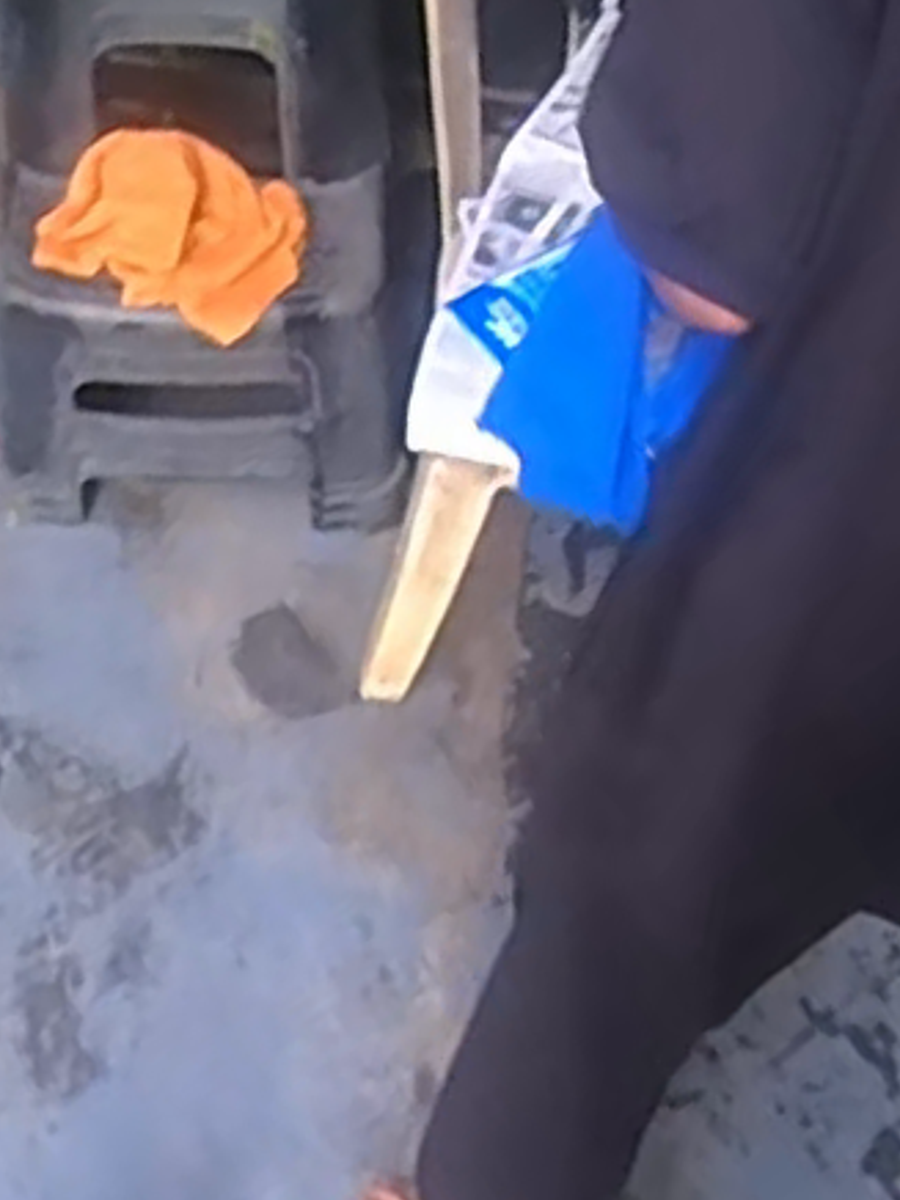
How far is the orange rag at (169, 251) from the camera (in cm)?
158.6
